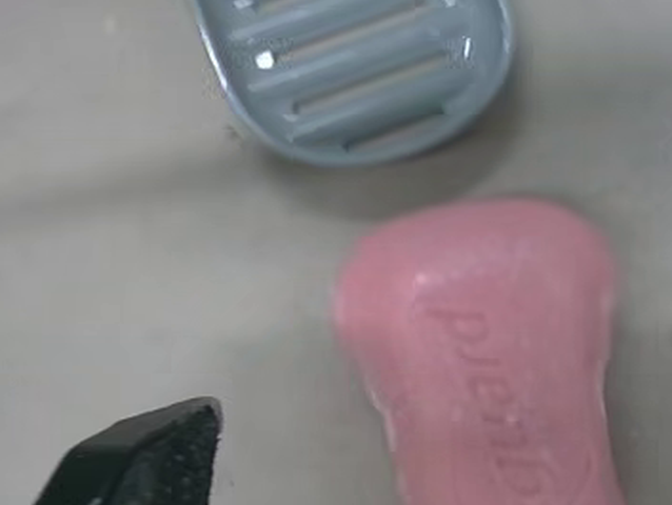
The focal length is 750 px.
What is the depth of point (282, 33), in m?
0.150
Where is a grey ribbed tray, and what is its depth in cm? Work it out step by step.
Position in the image: (353, 8)
Edges: (200, 25), (511, 25)
Apparent span = 511 - 200 = 311 px
Actual span ≈ 6.2 cm
Depth = focal length * actual span / apparent span = 750 * 6.2 / 311 = 15.0 cm
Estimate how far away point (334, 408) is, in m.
0.135
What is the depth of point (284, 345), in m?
0.139
